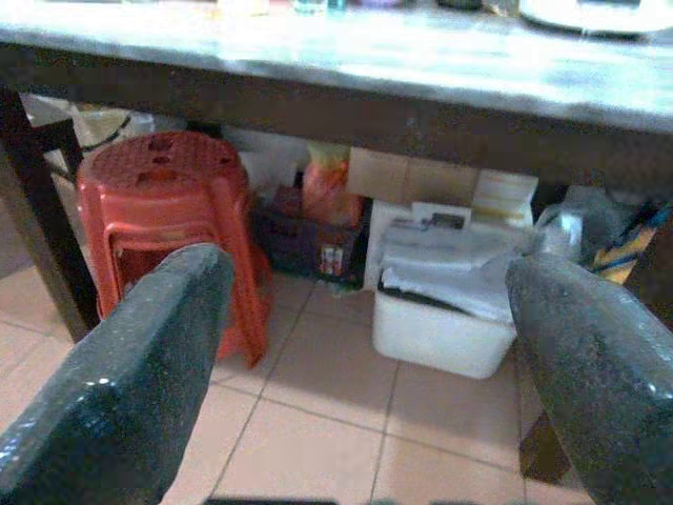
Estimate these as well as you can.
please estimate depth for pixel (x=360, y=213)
I'd estimate 116.5 centimeters.
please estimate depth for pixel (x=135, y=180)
I'd estimate 75.9 centimeters.
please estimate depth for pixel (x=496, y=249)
I'd estimate 95.6 centimeters.
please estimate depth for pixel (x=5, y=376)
I'd estimate 95.4 centimeters.
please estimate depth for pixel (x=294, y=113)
I'd estimate 50.3 centimeters.
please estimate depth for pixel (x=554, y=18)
I'd estimate 68.4 centimeters.
